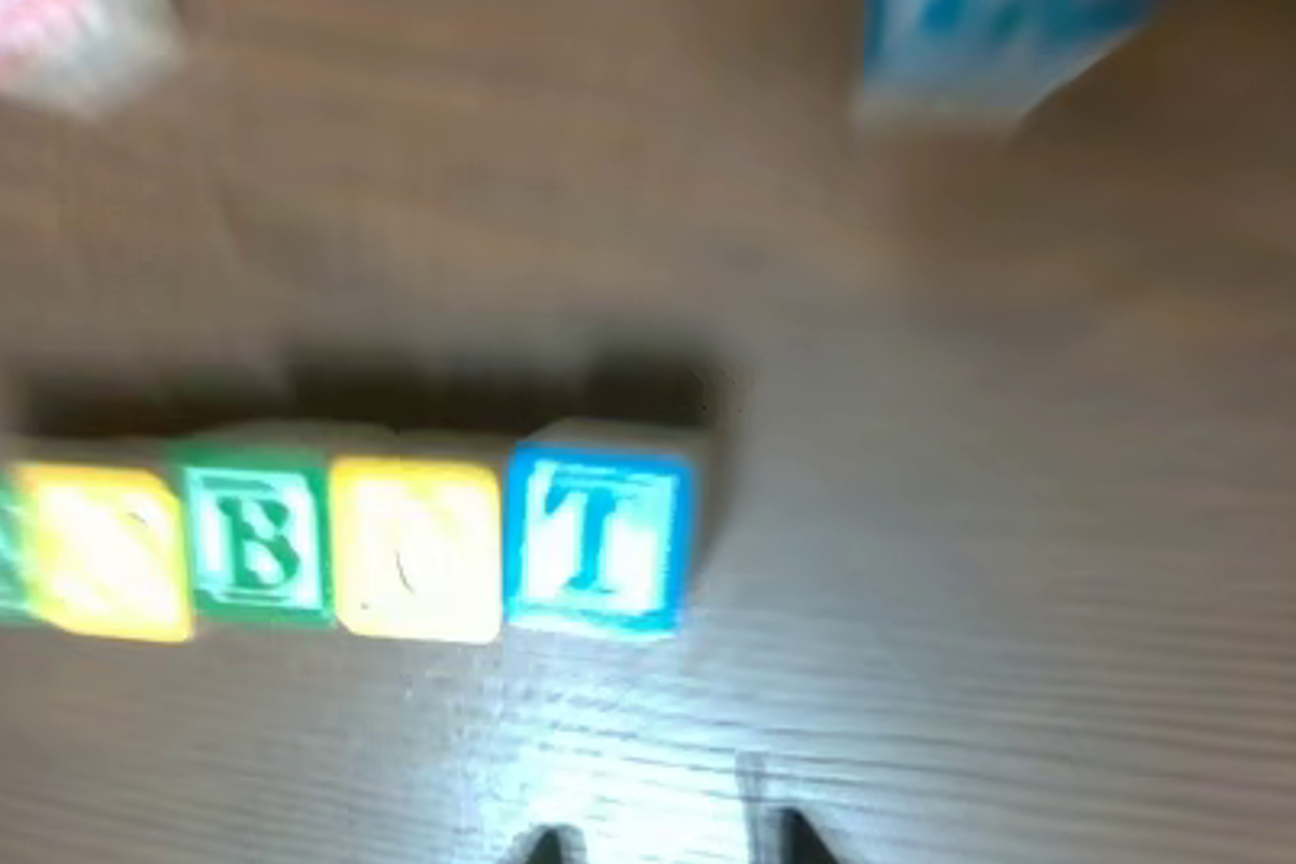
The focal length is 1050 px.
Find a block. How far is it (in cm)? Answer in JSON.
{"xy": [417, 504], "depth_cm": 19.3}
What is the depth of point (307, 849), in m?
0.247
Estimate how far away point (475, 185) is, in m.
0.212
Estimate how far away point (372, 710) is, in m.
0.237
